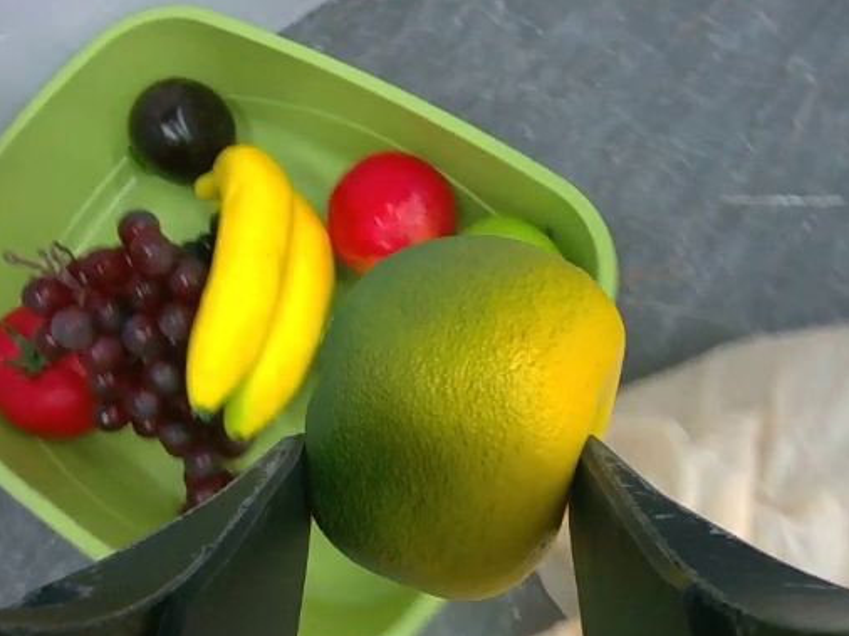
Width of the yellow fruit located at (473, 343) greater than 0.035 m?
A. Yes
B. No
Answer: A
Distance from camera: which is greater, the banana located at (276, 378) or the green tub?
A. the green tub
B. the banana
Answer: A
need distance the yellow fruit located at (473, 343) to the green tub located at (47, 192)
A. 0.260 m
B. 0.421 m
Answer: B
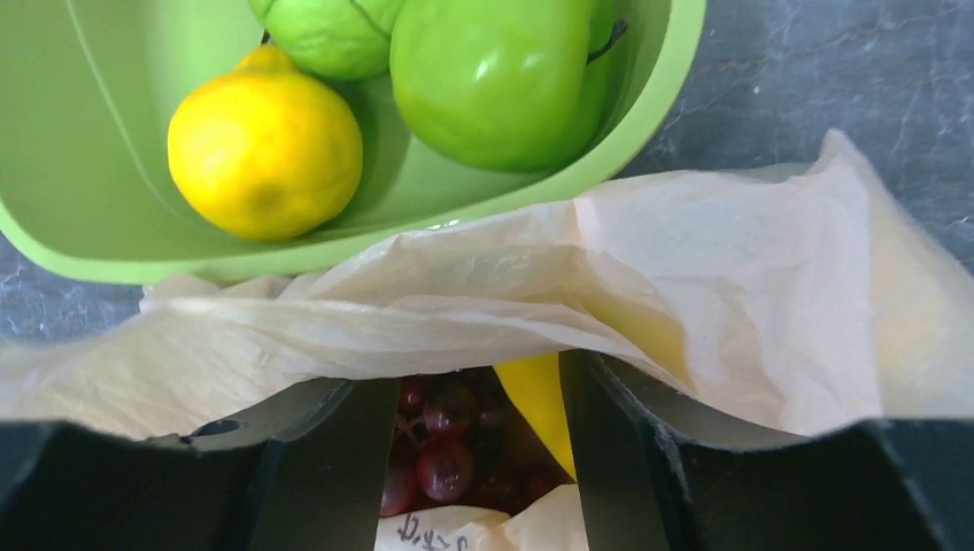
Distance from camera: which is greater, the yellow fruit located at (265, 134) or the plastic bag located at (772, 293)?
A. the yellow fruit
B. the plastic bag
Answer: A
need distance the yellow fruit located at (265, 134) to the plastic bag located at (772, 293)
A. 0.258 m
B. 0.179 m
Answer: B
